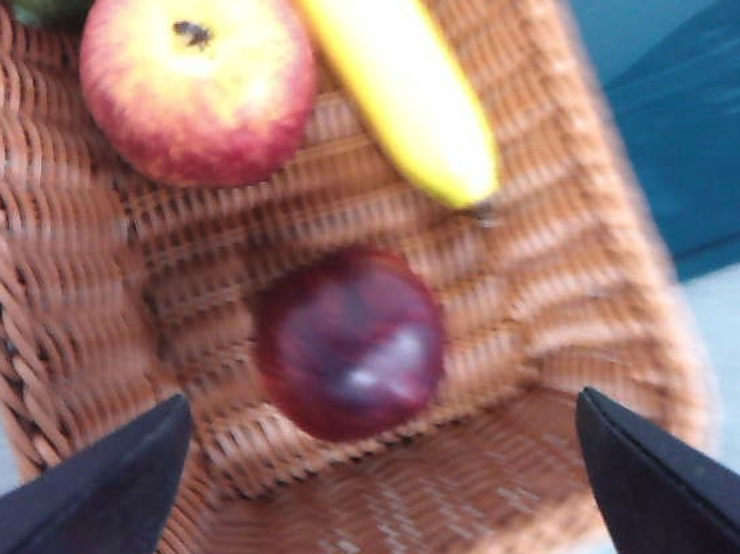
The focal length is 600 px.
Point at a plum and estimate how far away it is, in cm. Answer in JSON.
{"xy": [348, 344], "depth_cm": 17.0}
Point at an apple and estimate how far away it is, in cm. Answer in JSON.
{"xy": [196, 68], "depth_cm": 17.0}
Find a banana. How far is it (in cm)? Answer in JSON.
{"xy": [384, 63], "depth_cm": 20.8}
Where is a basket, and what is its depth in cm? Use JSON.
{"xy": [578, 263], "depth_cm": 21.2}
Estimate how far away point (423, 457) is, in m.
0.218
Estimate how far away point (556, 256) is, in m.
0.219
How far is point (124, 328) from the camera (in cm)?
20.5
